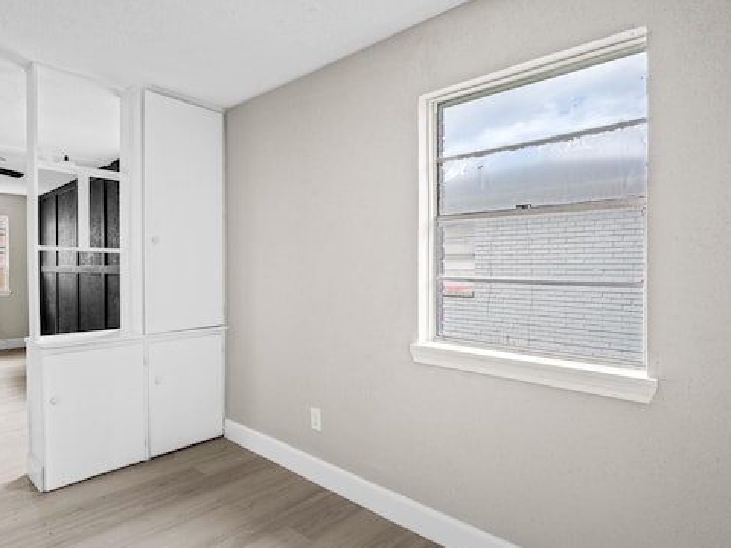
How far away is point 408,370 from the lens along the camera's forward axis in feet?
7.36

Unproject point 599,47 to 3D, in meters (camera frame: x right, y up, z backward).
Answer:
(0.85, 0.83, -1.74)

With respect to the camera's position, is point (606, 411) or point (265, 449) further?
point (265, 449)

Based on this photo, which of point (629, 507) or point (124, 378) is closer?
point (629, 507)

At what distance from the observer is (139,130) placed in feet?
9.12

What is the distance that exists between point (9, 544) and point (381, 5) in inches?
117

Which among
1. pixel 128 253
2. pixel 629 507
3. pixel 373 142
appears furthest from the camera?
pixel 128 253

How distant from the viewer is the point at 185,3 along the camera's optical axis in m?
1.94

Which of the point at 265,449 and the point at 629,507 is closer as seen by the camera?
the point at 629,507

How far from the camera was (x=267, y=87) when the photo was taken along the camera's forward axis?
2.87 metres

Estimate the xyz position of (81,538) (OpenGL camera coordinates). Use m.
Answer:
(-1.33, -1.24, -1.99)

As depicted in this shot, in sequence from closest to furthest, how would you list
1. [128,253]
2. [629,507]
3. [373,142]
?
[629,507], [373,142], [128,253]

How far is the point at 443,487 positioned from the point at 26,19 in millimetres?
2933

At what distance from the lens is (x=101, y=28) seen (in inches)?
82.3

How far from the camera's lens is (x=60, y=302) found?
5106 mm

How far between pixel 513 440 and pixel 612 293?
701 mm

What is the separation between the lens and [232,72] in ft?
8.65

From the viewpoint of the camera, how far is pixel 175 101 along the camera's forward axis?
294 centimetres

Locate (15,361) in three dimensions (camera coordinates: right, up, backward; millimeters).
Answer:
(-4656, -1165, -5567)

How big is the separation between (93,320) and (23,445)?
5.15ft

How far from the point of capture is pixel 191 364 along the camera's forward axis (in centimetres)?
306

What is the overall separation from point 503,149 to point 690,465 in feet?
4.36

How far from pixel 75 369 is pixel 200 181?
1.45 metres
